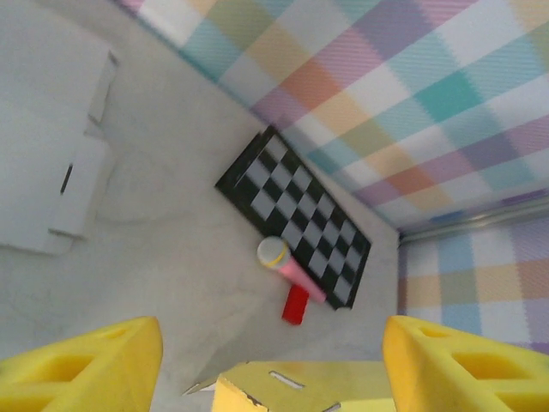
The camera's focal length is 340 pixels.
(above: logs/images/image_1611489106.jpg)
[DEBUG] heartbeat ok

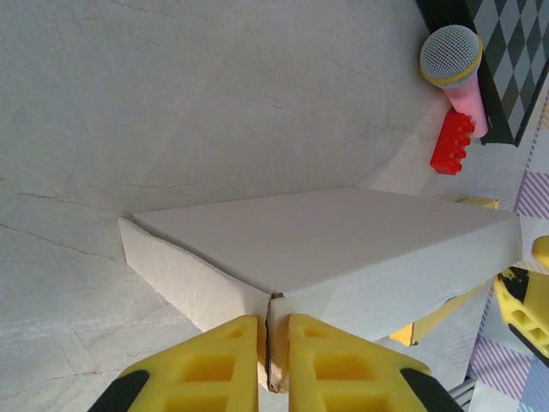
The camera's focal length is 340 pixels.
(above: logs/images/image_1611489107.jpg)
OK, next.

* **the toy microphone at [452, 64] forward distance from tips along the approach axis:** 254 mm
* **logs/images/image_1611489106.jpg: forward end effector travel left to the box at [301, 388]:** 94 mm
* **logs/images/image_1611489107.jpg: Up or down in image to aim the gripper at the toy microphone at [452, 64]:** Up
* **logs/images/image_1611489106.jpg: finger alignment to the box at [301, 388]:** 22 mm to the right, then 154 mm down
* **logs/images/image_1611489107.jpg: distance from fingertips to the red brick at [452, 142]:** 365 mm
